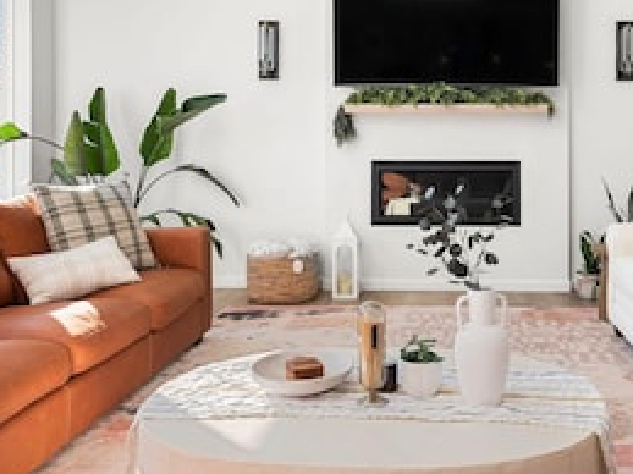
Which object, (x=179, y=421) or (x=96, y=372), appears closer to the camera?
(x=179, y=421)

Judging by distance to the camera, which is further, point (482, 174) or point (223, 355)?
point (482, 174)

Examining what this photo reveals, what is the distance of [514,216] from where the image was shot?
5.24 m

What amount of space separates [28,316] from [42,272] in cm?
38

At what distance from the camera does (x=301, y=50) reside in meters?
5.46

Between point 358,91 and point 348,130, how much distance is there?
0.27m

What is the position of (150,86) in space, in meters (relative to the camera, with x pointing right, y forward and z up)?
(-1.13, 5.72, 1.06)

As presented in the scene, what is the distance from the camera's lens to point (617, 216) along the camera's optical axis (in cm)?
507

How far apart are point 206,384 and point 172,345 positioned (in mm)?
1449

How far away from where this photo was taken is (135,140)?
578 centimetres

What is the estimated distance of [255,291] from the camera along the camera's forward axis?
5258mm

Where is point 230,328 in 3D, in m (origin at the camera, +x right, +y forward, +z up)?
(-0.44, 4.53, -0.48)

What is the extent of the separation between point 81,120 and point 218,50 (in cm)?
100

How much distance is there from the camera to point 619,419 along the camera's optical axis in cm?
292

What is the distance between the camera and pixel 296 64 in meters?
5.49

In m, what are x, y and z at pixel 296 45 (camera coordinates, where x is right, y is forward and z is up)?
(-0.13, 5.47, 1.32)

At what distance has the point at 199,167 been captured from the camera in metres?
5.65

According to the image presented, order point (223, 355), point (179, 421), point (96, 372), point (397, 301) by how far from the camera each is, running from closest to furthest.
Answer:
point (179, 421) < point (96, 372) < point (223, 355) < point (397, 301)

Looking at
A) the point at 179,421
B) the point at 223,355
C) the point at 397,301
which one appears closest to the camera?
the point at 179,421

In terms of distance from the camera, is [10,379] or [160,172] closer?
[10,379]

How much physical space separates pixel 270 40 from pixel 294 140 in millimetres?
703

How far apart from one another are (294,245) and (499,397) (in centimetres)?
339

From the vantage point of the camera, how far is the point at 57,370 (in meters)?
2.69
